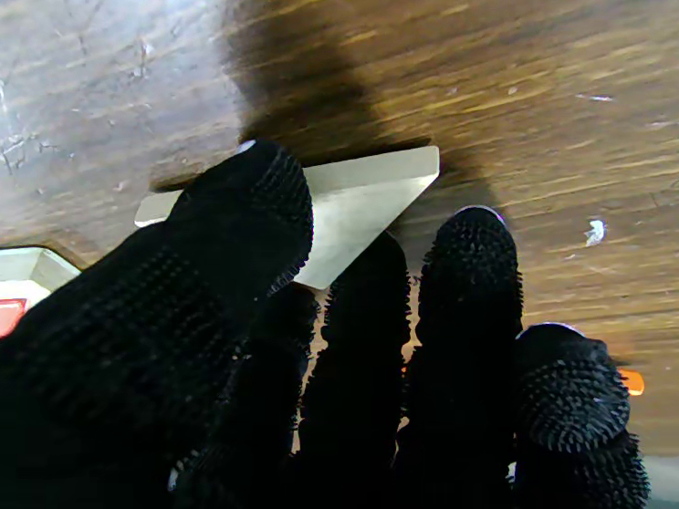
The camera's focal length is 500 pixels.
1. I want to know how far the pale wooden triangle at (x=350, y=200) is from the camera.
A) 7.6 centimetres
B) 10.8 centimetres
B)
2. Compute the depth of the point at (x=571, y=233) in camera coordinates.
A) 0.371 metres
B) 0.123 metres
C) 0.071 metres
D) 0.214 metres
B)
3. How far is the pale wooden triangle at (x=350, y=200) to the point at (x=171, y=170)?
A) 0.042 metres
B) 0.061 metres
A)
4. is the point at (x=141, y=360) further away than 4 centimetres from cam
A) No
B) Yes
B)
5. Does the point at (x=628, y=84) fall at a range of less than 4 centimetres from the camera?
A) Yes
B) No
B)
